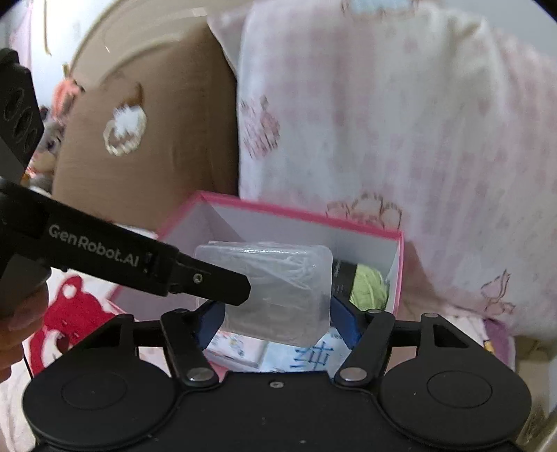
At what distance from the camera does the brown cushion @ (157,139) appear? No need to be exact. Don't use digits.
thirty-five centimetres
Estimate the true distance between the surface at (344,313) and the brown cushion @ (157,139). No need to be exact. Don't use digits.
thirty-seven centimetres
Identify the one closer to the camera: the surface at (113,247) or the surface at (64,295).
the surface at (113,247)
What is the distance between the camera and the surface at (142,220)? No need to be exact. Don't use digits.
forty-five centimetres
